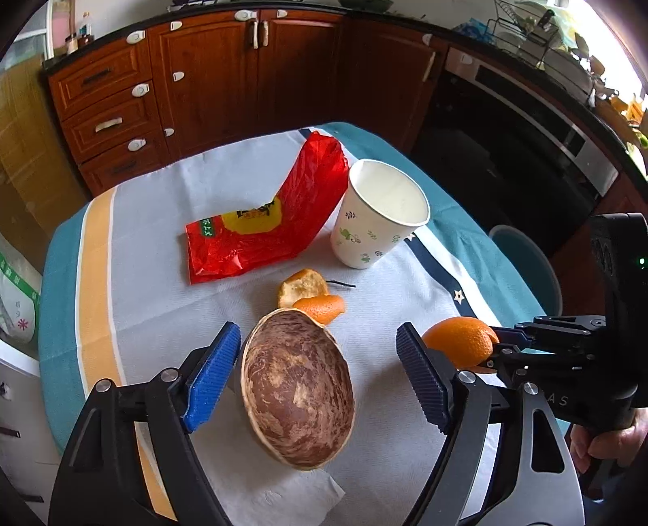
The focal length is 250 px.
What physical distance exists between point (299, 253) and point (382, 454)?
0.629 feet

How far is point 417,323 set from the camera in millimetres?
209

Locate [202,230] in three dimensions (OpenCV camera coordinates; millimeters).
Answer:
(-113, -31, 226)

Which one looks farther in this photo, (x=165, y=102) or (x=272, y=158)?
(x=165, y=102)

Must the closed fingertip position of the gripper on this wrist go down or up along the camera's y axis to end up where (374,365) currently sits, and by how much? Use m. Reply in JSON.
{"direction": "down", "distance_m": 0.048}

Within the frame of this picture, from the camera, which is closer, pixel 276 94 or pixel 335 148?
pixel 335 148

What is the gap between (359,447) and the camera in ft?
0.476

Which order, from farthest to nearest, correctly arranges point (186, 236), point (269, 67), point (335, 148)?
point (269, 67) → point (186, 236) → point (335, 148)

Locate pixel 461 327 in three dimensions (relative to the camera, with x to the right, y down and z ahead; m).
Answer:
(0.095, 0.044, 0.143)

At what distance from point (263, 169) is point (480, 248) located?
301 millimetres

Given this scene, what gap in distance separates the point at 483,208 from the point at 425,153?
286 mm

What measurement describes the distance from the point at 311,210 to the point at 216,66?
0.907 meters

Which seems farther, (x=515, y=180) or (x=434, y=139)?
(x=434, y=139)

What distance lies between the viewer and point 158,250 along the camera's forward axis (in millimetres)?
220

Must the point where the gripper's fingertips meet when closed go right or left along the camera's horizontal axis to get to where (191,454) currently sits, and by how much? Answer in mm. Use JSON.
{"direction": "left", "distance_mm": 31}

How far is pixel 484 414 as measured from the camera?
2.01 inches

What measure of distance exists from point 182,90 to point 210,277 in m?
0.910

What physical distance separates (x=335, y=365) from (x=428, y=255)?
17.1 centimetres

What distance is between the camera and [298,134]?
0.367 meters

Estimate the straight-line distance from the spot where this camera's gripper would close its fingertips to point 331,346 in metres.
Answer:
0.029

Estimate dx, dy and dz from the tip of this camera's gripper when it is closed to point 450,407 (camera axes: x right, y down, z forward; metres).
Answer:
(0.042, 0.011, -0.070)

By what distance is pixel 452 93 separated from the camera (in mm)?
554

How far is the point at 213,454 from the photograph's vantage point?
12.6cm

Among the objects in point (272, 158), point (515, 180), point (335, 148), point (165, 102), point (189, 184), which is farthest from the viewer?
point (165, 102)

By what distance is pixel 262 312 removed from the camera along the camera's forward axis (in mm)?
200

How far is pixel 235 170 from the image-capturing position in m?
0.301

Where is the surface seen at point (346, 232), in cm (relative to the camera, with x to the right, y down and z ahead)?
(2.3, -2.4, 20.5)
